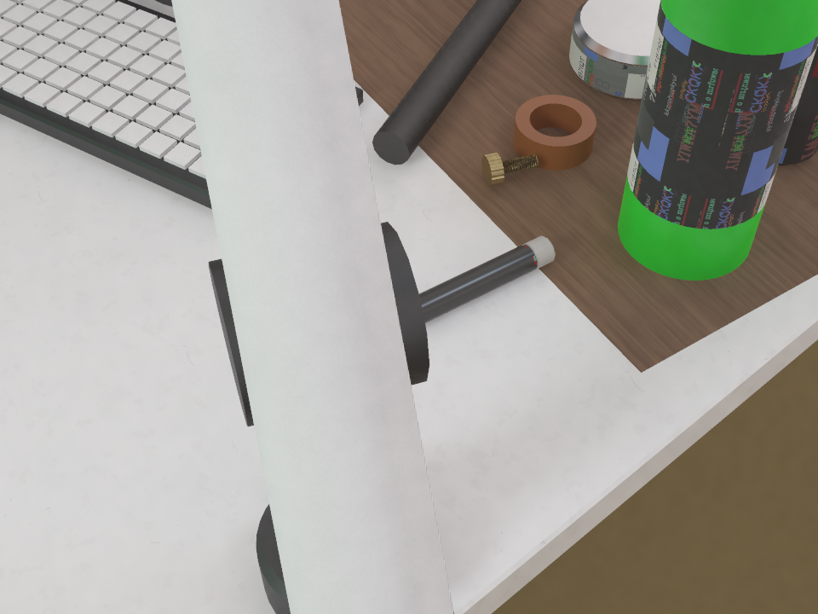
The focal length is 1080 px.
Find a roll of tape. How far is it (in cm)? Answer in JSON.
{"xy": [559, 118], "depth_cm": 68.1}
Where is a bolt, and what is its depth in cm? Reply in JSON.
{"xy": [500, 167], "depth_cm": 63.9}
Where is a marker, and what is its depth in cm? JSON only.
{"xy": [486, 277], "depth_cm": 58.4}
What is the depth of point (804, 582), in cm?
116.6
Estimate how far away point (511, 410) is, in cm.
54.4
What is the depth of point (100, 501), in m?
0.511
